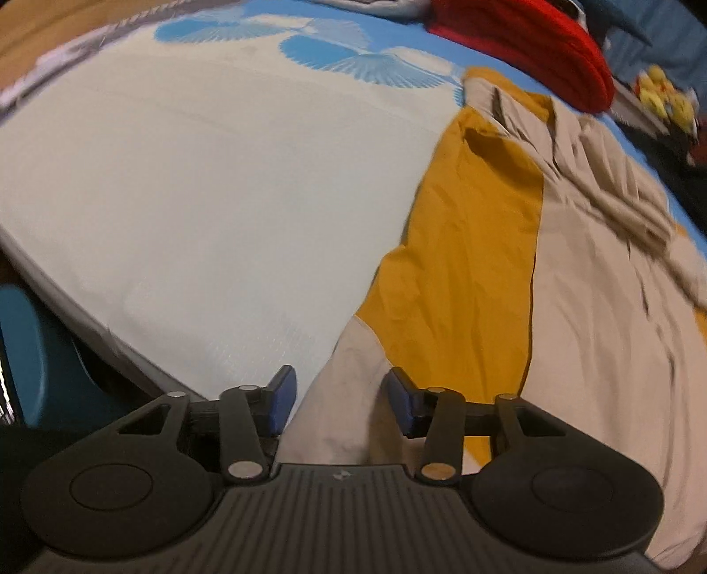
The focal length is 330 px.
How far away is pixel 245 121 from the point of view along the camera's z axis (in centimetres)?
29.5

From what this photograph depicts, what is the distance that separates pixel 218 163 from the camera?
0.847 ft

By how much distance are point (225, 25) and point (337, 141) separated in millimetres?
476

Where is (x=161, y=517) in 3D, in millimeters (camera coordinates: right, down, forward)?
(-32, 39, 41)

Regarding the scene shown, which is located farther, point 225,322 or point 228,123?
point 228,123

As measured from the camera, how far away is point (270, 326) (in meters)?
0.195

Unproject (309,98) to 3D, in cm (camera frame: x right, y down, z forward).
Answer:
(-4.2, -23.1, 33.7)

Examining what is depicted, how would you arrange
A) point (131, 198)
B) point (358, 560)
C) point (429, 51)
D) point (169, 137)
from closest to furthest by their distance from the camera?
point (358, 560) → point (131, 198) → point (169, 137) → point (429, 51)

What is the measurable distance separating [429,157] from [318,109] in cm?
13.5

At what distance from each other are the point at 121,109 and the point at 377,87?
337 mm

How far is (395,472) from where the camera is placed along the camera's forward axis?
6.1cm

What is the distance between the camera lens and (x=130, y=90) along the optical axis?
0.304 meters

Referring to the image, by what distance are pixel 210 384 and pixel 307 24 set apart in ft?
2.281

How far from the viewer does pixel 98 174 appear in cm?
23.0

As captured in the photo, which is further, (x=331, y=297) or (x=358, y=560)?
(x=331, y=297)

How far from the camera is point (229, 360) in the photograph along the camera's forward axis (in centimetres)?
17.9

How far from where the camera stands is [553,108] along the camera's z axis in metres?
0.401

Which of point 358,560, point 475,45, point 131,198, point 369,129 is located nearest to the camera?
point 358,560

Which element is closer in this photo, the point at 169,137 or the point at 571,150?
the point at 169,137

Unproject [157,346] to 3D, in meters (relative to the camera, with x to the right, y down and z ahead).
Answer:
(-0.113, 0.031, 0.174)

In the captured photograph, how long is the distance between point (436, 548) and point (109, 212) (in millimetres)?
291

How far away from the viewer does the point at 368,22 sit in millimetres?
590

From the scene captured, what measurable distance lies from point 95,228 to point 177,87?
0.782 feet
